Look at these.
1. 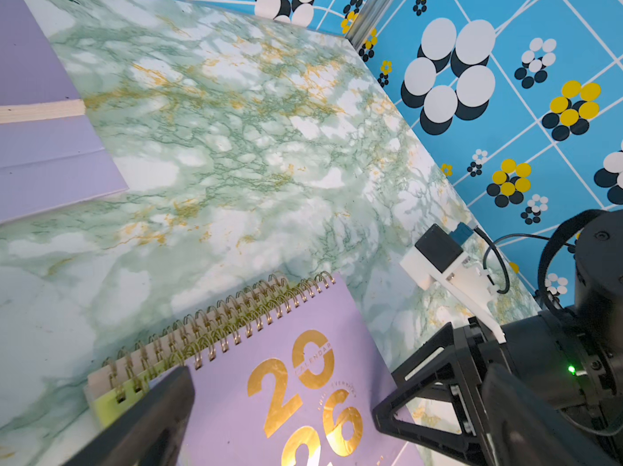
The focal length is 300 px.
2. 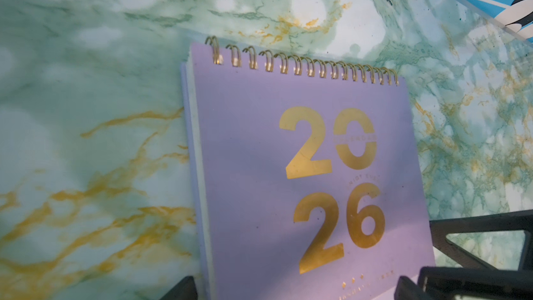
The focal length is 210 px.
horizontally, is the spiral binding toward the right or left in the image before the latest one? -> Left
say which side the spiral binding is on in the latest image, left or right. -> Right
